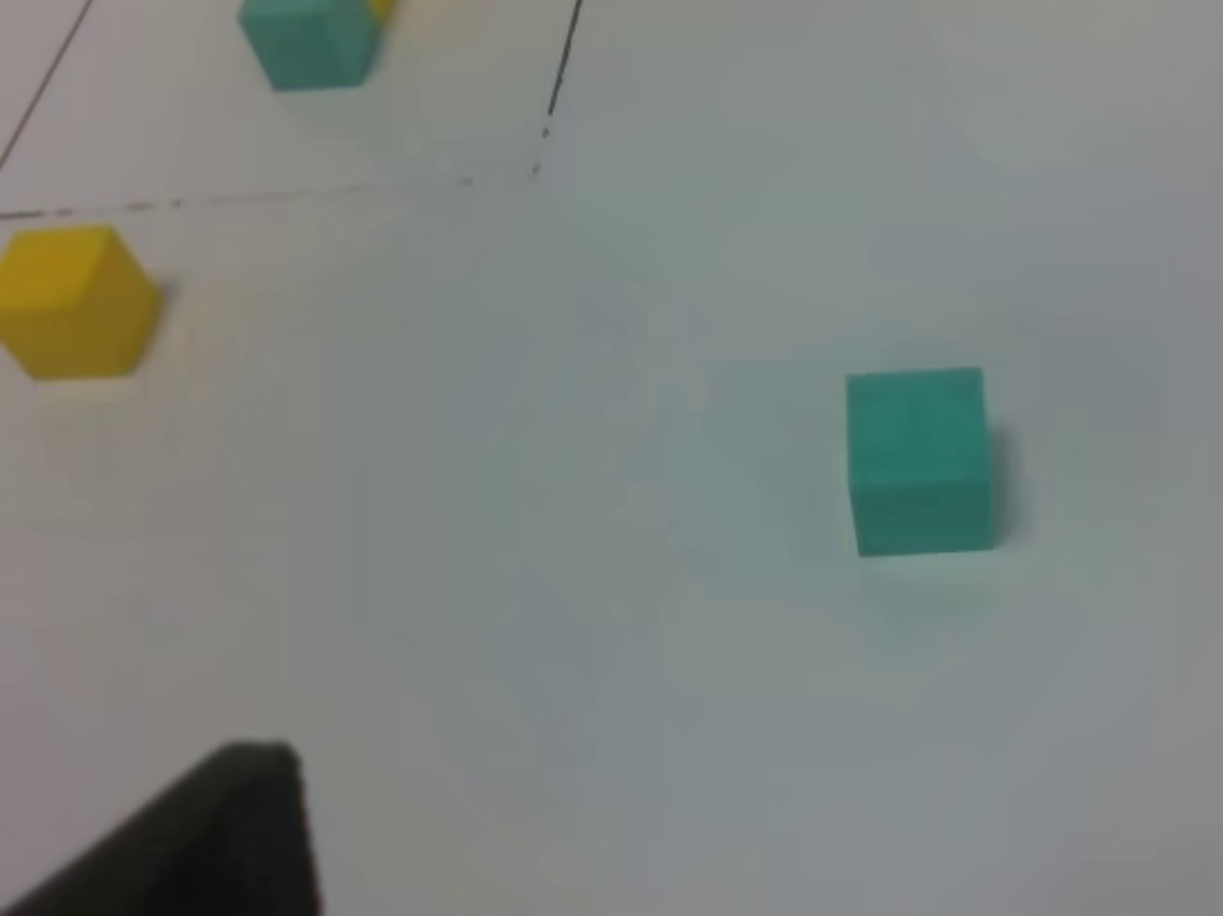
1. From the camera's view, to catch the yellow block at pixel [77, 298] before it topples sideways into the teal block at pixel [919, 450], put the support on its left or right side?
Right
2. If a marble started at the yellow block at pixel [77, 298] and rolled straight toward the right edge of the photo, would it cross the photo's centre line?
Yes
